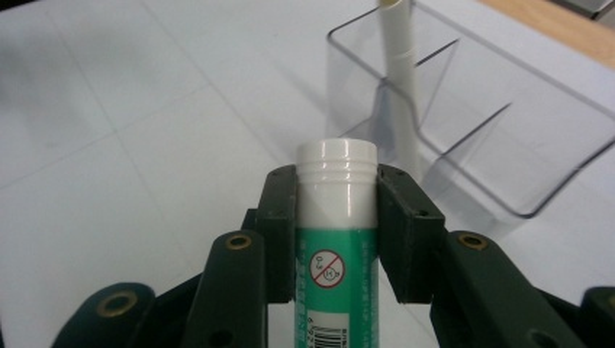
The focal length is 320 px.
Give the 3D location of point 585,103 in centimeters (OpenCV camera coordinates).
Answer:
(12.2, -3.1, 13.7)

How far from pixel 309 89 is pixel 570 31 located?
0.31 meters

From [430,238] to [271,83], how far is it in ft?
0.81

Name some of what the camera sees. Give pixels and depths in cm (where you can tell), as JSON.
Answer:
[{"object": "glue stick", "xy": [337, 239], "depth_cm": 8.1}, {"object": "clear pen holder", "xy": [509, 131]}]

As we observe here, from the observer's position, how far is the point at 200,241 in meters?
0.21

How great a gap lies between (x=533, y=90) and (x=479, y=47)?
0.111 ft

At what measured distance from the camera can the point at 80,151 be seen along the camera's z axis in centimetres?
25.6

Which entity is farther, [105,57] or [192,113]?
[105,57]

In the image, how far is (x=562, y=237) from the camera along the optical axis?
8.24 inches

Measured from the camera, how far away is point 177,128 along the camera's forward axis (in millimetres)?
266

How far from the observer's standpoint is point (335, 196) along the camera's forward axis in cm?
8.7

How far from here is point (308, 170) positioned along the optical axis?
0.09 metres

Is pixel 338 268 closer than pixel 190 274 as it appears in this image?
Yes

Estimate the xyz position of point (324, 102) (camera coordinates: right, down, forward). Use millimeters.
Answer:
(15, -63, 278)

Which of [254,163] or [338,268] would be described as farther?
[254,163]

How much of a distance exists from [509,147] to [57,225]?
301 mm

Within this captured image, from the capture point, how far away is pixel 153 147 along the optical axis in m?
0.26

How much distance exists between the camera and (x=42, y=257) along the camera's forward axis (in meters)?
0.21
